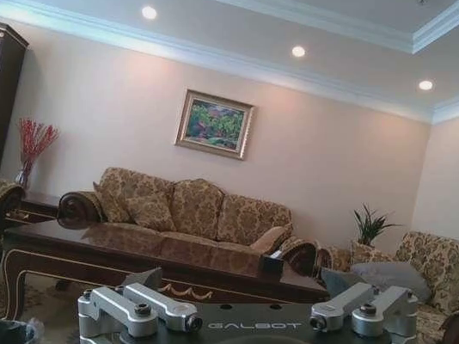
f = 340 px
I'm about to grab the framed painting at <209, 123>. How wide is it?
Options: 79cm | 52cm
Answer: 79cm
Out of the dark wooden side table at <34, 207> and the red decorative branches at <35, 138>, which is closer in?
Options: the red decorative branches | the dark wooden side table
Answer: the dark wooden side table
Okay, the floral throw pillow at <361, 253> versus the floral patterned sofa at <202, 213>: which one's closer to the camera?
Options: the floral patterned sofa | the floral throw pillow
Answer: the floral throw pillow
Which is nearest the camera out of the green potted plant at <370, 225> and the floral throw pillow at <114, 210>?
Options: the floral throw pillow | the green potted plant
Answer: the floral throw pillow
